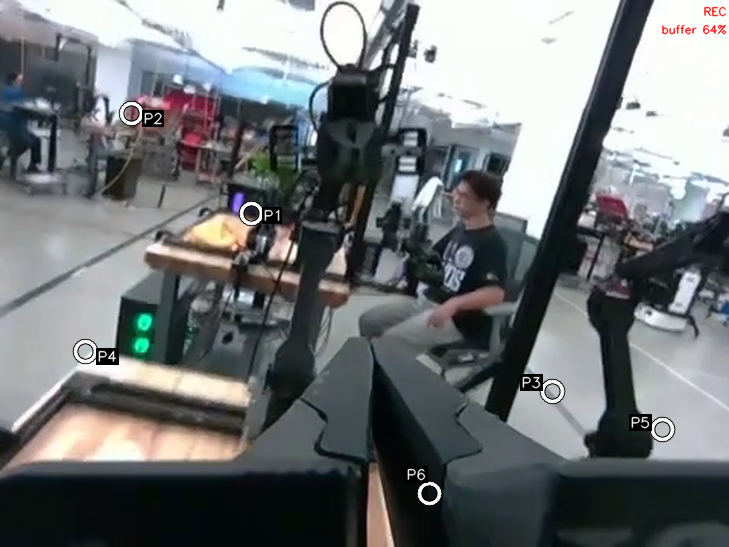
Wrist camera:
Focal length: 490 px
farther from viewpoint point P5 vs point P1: point P5
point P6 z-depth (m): 0.07
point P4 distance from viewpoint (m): 2.49
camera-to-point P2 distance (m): 4.81
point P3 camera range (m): 3.53
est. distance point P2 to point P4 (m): 3.20
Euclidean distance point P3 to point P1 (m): 2.42
